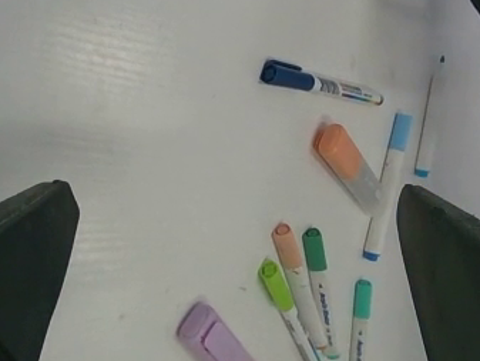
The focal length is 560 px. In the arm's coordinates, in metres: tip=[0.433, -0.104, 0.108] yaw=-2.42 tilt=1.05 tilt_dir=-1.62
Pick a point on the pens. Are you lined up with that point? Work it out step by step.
Pens: pixel (319, 277)
Going straight down, the gripper lands at: (37, 136)
Gap right in the image: about 0.200 m
Gap up in the image: about -0.136 m
Image right, in the arm's axes = (cos(yaw), sin(yaw)) = (cos(-2.42), sin(-2.42)) = (-0.751, -0.661)
Image up, in the arm's axes = (-sin(yaw), cos(yaw)) = (0.661, -0.751)
Move = gap right * image right + gap up * image up = 0.200 * (-0.751, -0.661) + (-0.136) * (0.661, -0.751) = (-0.240, -0.030) m
Target = tip + move = (0.433, -0.104) + (-0.240, -0.030) = (0.193, -0.134) m
Distance to move = sqrt((-0.240)^2 + (-0.030)^2) = 0.242 m
Lined up (within 0.02 m)? 0.242 >= 0.02, so no
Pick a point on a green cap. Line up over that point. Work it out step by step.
Green cap: pixel (274, 284)
Going straight down, the gripper lands at: (37, 136)
Gap right in the image: about 0.144 m
Gap up in the image: about -0.118 m
Image right, in the arm's axes = (cos(yaw), sin(yaw)) = (cos(-2.42), sin(-2.42)) = (-0.751, -0.661)
Image up, in the arm's axes = (-sin(yaw), cos(yaw)) = (0.661, -0.751)
Move = gap right * image right + gap up * image up = 0.144 * (-0.751, -0.661) + (-0.118) * (0.661, -0.751) = (-0.186, -0.007) m
Target = tip + move = (0.433, -0.104) + (-0.186, -0.007) = (0.247, -0.111) m
Distance to move = sqrt((-0.186)^2 + (-0.007)^2) = 0.186 m
Lined up already (within 0.02 m)? 0.186 >= 0.02, so no
